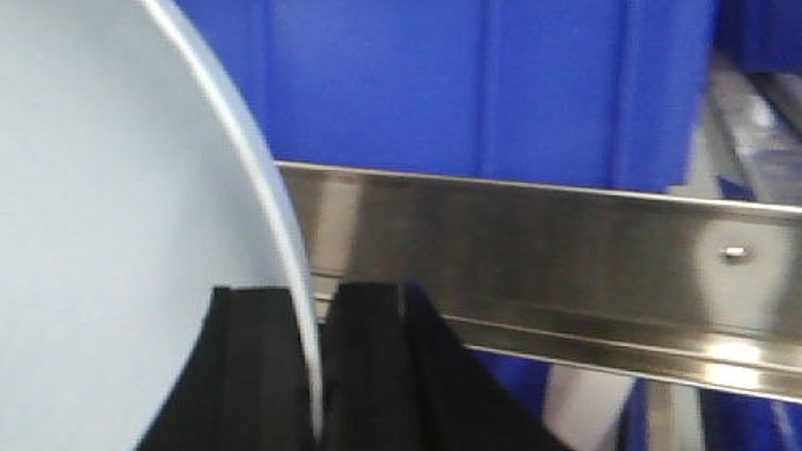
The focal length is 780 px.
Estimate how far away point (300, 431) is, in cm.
8.5
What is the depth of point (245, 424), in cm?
8.5
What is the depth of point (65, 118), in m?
0.14
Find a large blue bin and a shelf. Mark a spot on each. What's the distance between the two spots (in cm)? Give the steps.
Large blue bin: at (469, 40), depth ≈ 40.1 cm
Shelf: at (691, 294), depth ≈ 41.6 cm
Gap in the image plane ≈ 17.8 cm
Depth gap = 41.6 − 40.1 = 1.5 cm
Total distance = √(gap in the image plane² + depth gap²) = √(17.8² + 1.5²) = 17.9 cm
